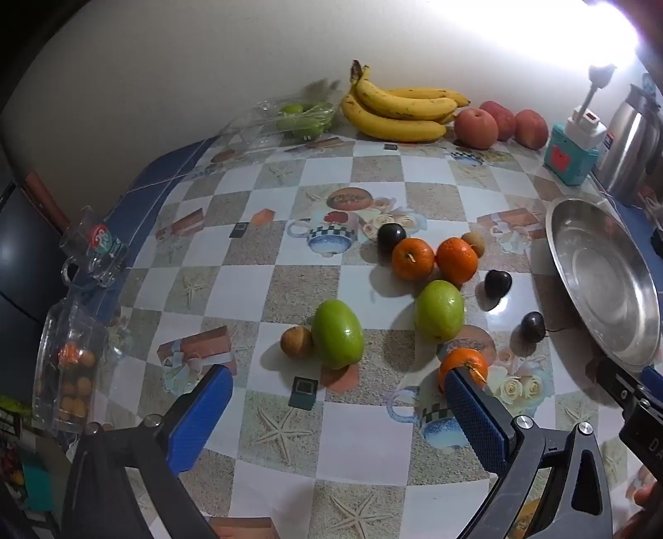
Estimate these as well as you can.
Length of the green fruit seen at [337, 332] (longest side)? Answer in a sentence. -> The physical length of the green fruit seen at [337, 332] comes to roughly 50 millimetres.
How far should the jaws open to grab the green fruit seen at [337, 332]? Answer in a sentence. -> The estimated width of the green fruit seen at [337, 332] is 34 millimetres.
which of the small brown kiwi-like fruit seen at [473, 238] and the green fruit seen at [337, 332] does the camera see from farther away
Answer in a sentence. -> Given the small brown kiwi-like fruit seen at [473, 238] and the green fruit seen at [337, 332], the farther one from the lens is the small brown kiwi-like fruit.
